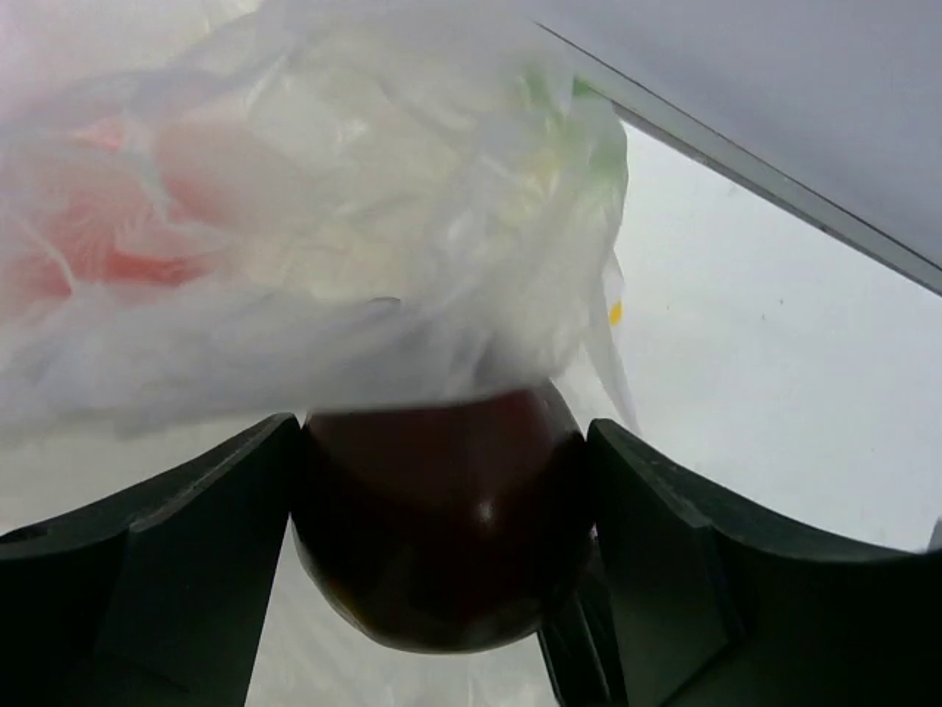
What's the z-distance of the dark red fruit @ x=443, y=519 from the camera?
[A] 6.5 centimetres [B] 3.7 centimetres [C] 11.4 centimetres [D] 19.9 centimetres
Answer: [C] 11.4 centimetres
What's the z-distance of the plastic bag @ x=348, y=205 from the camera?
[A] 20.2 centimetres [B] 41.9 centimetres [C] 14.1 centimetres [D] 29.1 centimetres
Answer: [D] 29.1 centimetres
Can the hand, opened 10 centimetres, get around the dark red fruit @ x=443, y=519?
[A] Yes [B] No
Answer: [A] Yes
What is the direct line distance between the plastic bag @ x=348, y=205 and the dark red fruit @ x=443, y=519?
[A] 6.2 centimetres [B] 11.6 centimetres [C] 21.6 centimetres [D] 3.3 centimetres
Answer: [C] 21.6 centimetres
